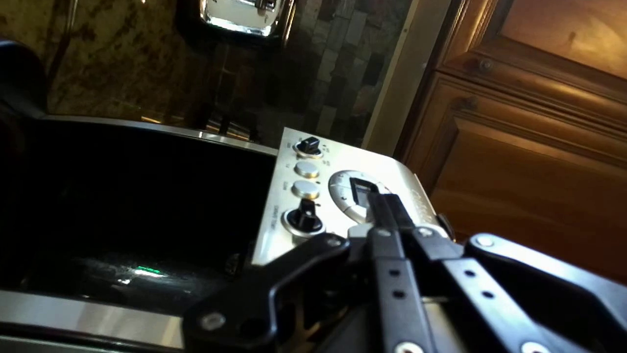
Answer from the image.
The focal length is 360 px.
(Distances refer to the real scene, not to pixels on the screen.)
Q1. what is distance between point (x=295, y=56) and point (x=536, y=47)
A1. Going straight from point (x=295, y=56) to point (x=536, y=47) covers 63.8 centimeters.

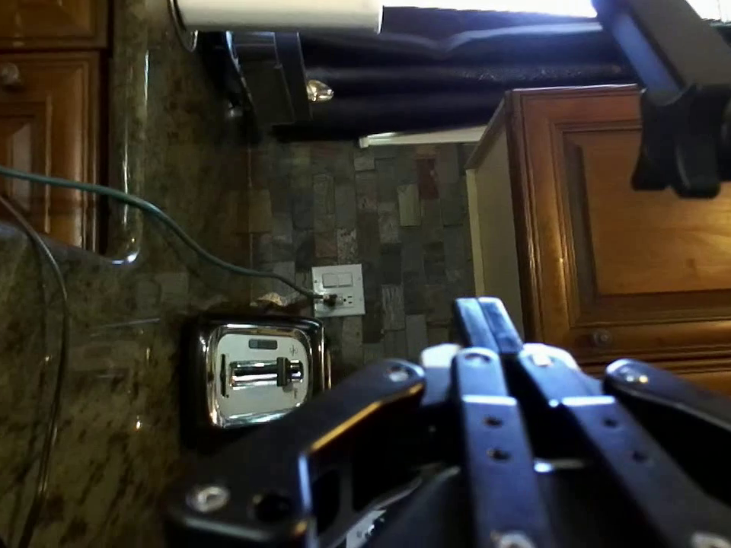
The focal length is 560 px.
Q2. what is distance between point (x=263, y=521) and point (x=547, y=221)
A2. Going straight from point (x=263, y=521) to point (x=547, y=221) covers 84.6 centimeters.

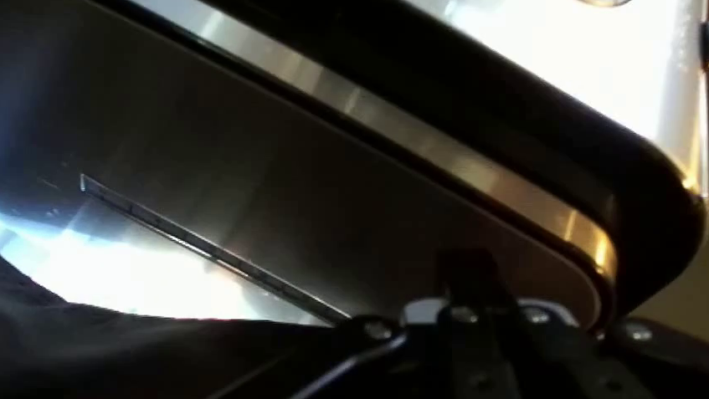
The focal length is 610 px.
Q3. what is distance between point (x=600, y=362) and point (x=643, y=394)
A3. Going straight from point (x=600, y=362) to point (x=643, y=394) covers 1.0 centimeters.

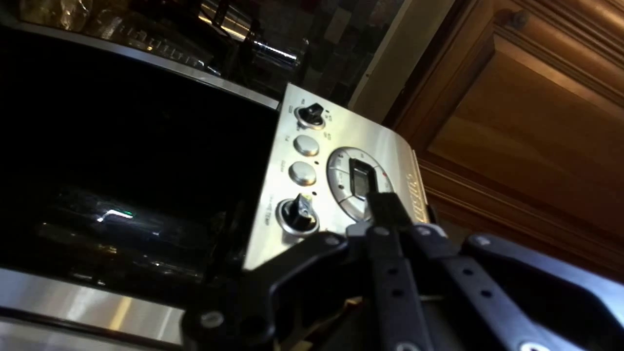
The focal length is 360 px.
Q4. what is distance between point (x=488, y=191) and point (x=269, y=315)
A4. Going straight from point (x=488, y=191) to point (x=269, y=315) covers 89.5 centimeters.

